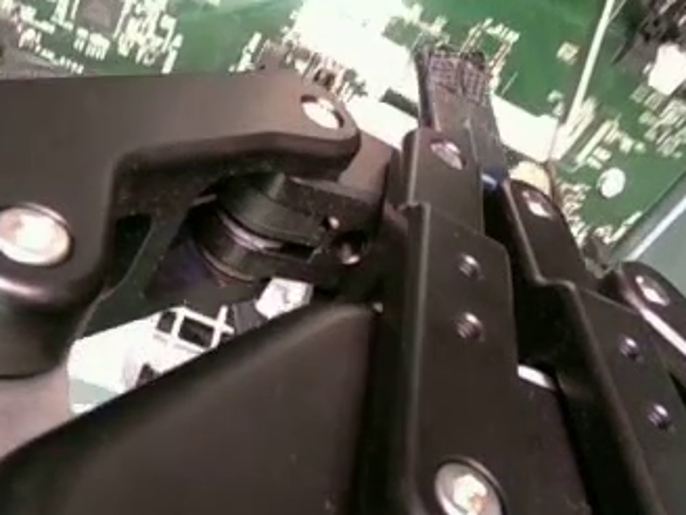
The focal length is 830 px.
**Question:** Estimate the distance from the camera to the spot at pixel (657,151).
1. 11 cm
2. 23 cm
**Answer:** 2

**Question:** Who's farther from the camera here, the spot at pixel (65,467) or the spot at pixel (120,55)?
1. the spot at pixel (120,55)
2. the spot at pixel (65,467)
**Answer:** 1

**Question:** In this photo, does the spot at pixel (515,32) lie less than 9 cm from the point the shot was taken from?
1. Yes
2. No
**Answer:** 2

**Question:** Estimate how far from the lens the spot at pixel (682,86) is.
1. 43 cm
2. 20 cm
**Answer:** 2

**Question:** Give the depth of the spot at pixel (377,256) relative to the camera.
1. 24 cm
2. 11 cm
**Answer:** 2

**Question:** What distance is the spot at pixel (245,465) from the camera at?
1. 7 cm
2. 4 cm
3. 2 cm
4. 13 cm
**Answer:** 1

